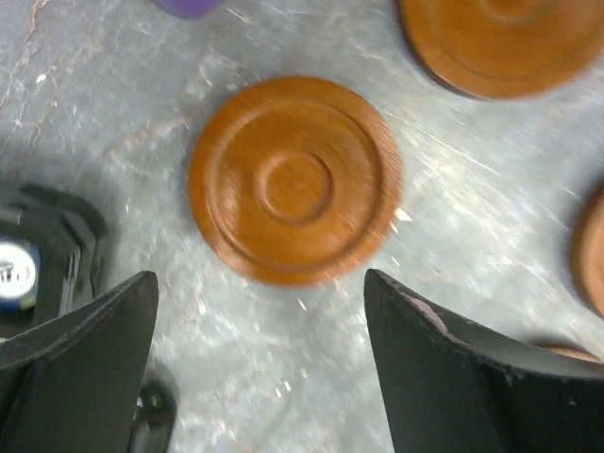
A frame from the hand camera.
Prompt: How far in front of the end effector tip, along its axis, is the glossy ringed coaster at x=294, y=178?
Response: Approximately 75 mm

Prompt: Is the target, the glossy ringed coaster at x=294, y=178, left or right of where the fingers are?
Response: Right

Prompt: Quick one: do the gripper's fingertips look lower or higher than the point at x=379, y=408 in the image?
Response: Higher

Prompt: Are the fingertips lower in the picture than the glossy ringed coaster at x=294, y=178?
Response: Yes

